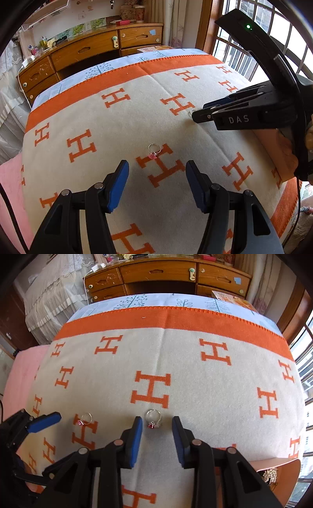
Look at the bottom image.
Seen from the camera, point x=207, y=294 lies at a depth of 536 millimeters.
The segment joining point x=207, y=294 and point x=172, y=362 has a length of 748 millimeters.
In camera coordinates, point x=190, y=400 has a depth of 134 millimeters.
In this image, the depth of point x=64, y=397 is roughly 158 millimeters.
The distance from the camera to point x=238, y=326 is 172 millimeters.
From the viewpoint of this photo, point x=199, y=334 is 171 millimeters away.
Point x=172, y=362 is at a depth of 156 millimeters.
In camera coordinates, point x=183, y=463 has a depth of 68 millimeters.
